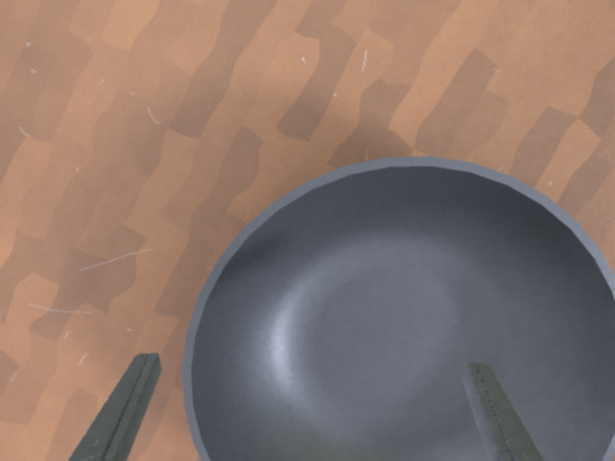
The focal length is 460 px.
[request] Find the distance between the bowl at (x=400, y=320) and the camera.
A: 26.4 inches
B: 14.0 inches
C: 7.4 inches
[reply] C
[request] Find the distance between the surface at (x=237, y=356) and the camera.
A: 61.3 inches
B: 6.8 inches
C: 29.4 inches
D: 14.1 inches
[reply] B
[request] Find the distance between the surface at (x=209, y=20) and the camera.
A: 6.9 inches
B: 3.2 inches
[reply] A
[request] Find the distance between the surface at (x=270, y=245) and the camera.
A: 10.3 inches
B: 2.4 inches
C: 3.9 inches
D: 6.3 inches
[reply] D
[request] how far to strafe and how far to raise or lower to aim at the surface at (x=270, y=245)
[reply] Left: 0.6 inches and up: 0.4 inches
